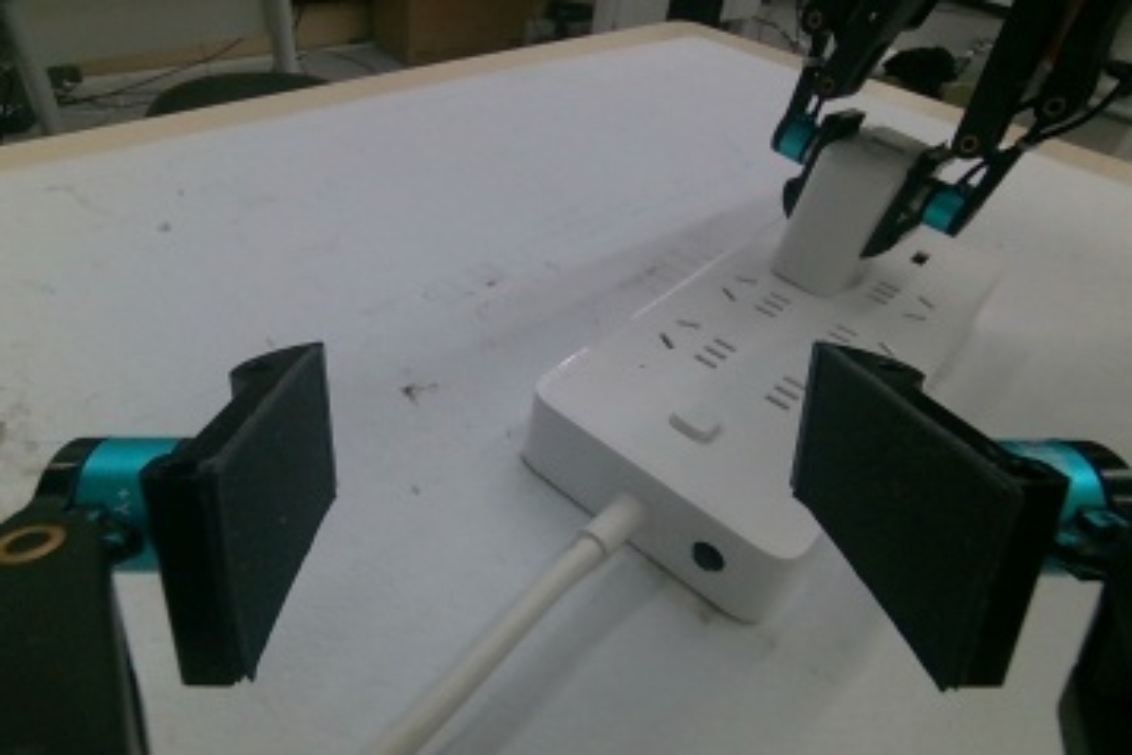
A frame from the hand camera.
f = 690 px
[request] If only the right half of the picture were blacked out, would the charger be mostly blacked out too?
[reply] yes
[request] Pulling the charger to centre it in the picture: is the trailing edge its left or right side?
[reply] right
